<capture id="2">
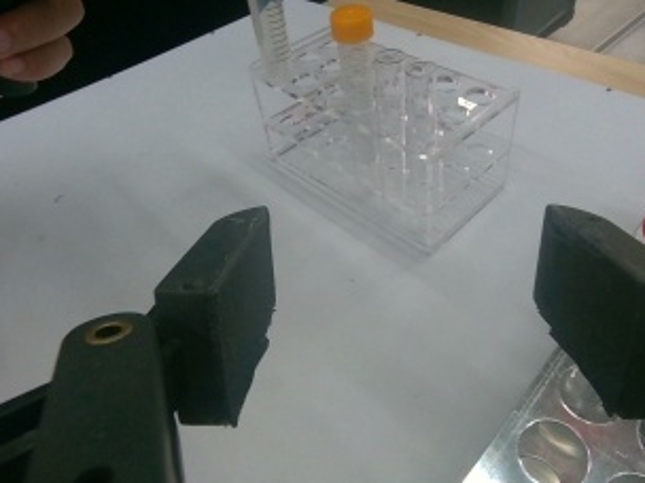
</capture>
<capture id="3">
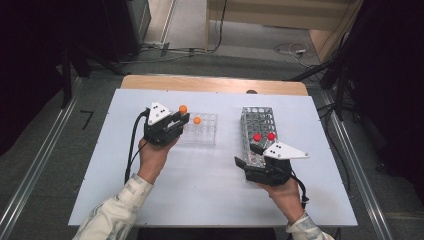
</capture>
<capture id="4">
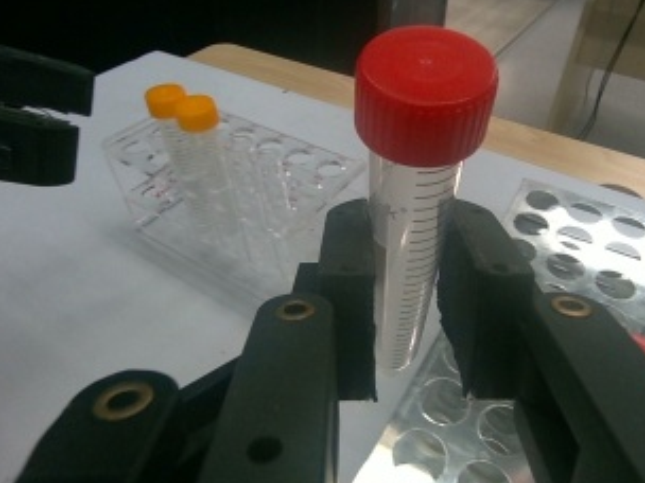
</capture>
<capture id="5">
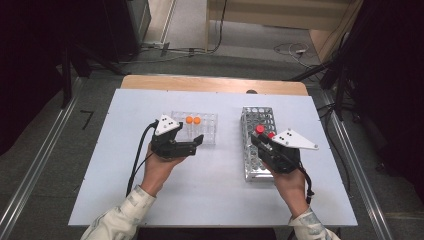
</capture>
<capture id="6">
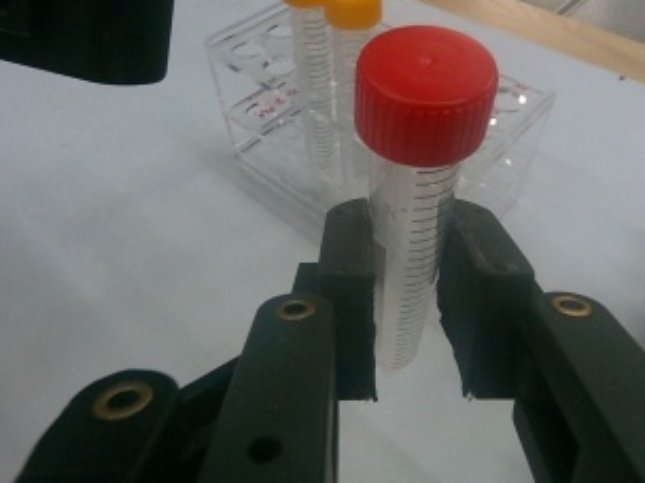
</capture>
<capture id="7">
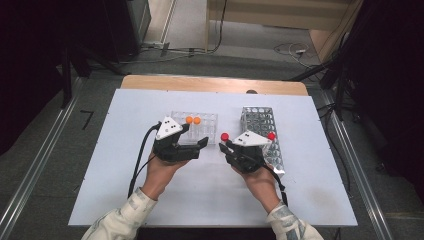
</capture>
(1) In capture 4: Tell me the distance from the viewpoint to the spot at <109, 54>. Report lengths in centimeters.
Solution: 116.3 centimetres
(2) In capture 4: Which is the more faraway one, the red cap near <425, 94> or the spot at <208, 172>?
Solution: the spot at <208, 172>
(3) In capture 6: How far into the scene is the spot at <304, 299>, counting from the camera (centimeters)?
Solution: 7.6 centimetres
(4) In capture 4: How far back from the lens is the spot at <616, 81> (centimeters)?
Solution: 198.1 centimetres
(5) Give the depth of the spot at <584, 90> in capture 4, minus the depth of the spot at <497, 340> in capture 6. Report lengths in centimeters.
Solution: 139.4 centimetres
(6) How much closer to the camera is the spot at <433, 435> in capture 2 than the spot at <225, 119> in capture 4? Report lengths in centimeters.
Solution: 13.5 centimetres
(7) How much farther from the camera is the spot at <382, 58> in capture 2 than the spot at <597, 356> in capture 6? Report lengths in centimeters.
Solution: 17.0 centimetres
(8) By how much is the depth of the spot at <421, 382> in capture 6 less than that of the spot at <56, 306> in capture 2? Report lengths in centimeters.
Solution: 8.8 centimetres
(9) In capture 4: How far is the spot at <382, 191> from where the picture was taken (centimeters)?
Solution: 7.7 centimetres
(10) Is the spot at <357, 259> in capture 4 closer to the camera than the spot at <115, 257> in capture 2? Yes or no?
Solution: yes
